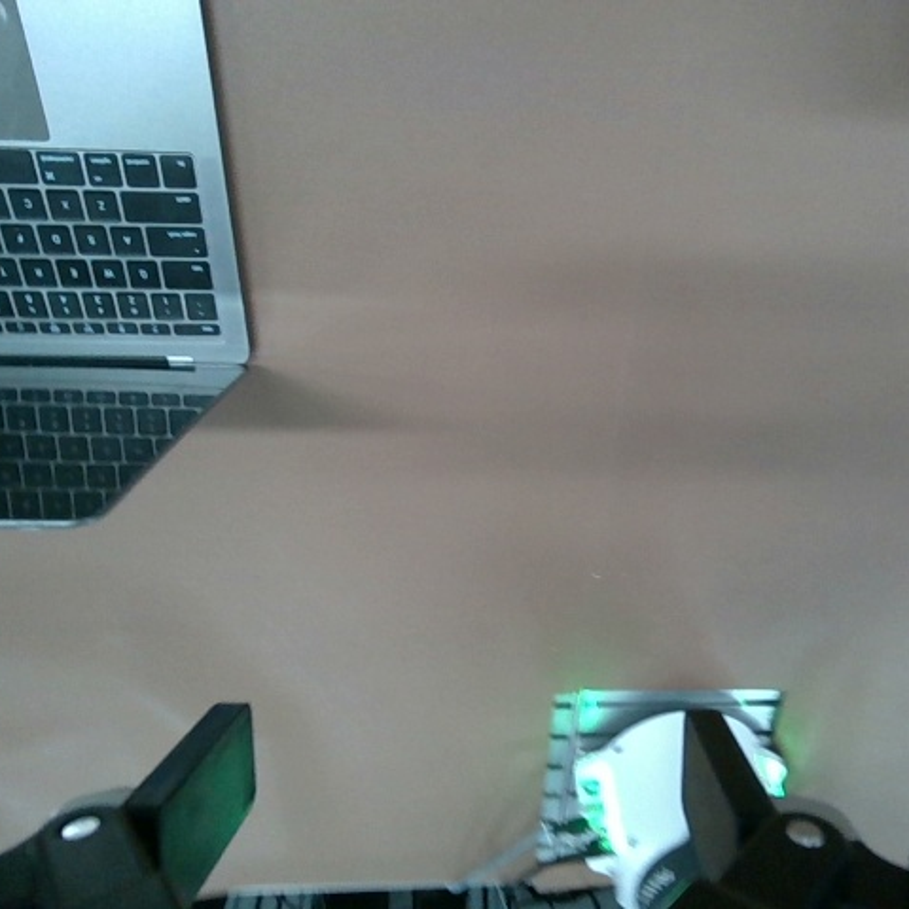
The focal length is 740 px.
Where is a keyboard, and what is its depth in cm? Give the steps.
Position in the image: (52, 241)
Edges: (63, 334), (67, 152)
Size in pixels = √((67 - 63)² + (334 - 152)²) = 182 px
Actual size ≈ 10.3 cm
Depth = focal length × actual size / size in pixels = 740 × 10.3 / 182 = 41.9 cm
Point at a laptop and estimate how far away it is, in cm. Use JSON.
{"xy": [82, 320], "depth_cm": 42.5}
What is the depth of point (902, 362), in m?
0.482
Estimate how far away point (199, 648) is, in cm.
55.7
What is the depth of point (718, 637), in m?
0.589
